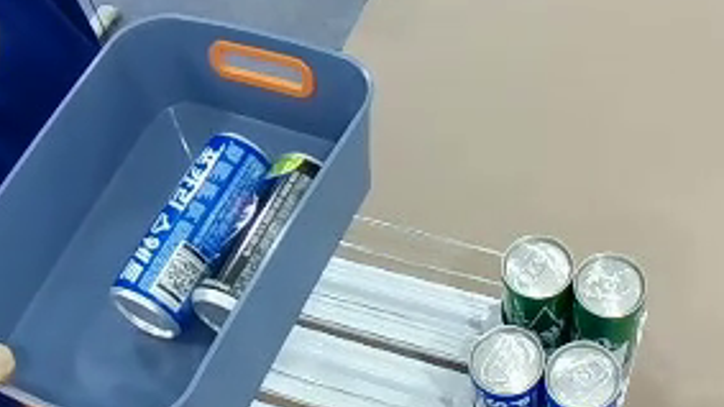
**To place a cup beside the dark can located at column 505, row 359 on the side away from the blue can located at column 211, row 206, should it go right or left of the dark can located at column 505, row 359 in the image?**
right

**Does dragging the blue can located at column 211, row 206 rightward take it away from the middle of the image?**
no

**If this image were a map with north pointing up, which of the blue can located at column 211, row 206 or the dark can located at column 505, row 359 would lie further north?**
the blue can

**Sweeping upward from the bottom border of the picture, would the blue can located at column 211, row 206 be reached after the dark can located at column 505, row 359?**
yes

